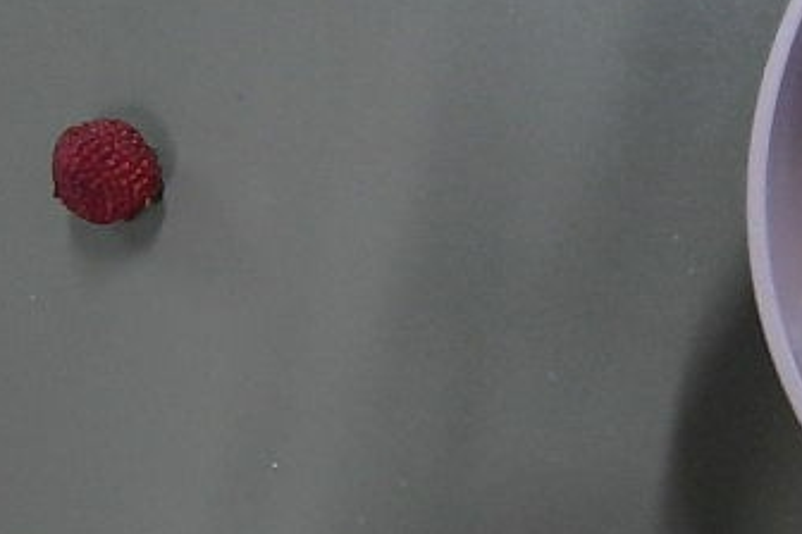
In reality, the strawberry near [108, 172] is 3 centimeters wide.
From the viewpoint of this photo, the strawberry near [108, 172] is 32 centimeters away.
